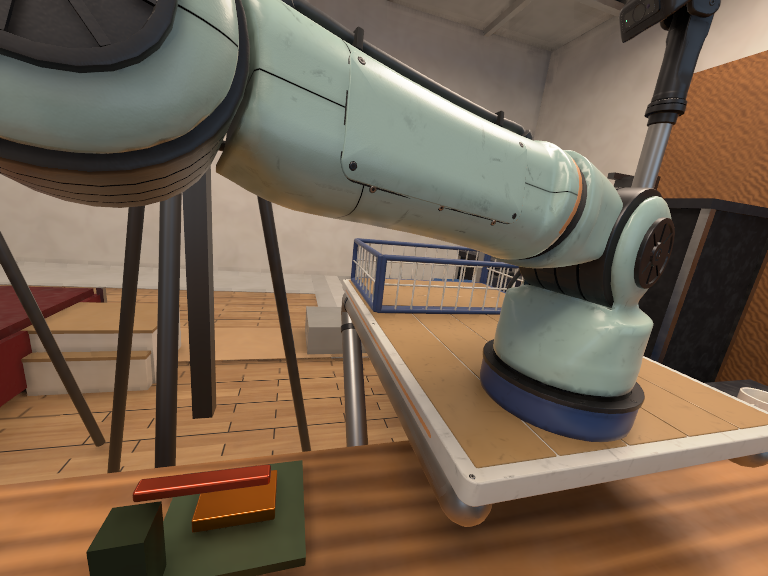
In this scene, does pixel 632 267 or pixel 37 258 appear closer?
pixel 632 267

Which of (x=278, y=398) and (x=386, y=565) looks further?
(x=278, y=398)

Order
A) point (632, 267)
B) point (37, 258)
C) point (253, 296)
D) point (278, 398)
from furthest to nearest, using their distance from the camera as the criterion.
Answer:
point (37, 258)
point (253, 296)
point (278, 398)
point (632, 267)

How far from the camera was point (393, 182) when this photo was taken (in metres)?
0.159

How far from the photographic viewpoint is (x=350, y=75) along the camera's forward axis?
138 millimetres

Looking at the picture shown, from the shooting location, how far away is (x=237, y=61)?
110 millimetres

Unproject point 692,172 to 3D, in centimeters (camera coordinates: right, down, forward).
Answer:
(228.7, -85.6, 233.5)

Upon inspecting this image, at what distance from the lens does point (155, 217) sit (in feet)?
14.288

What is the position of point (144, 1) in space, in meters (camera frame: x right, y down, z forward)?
(-0.065, -0.078, 0.085)

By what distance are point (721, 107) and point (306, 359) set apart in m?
3.454

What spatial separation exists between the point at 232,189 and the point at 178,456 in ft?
13.068

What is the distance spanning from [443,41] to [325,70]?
5.944 m

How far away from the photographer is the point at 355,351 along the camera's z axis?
0.823 meters

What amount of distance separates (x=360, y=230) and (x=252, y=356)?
3244 mm

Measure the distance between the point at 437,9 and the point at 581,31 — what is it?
2.148 m

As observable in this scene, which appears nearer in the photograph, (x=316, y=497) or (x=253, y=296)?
(x=316, y=497)

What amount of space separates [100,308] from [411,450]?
243.0 cm

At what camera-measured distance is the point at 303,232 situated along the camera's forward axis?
4.932m

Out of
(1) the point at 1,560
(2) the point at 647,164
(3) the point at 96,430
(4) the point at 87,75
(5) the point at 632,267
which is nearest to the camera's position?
(4) the point at 87,75

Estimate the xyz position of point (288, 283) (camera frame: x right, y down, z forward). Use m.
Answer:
(-1.352, -0.064, 4.460)

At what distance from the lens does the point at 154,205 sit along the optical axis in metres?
4.316

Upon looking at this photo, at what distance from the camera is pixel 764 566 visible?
1.338ft

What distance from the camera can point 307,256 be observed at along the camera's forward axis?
16.553 feet
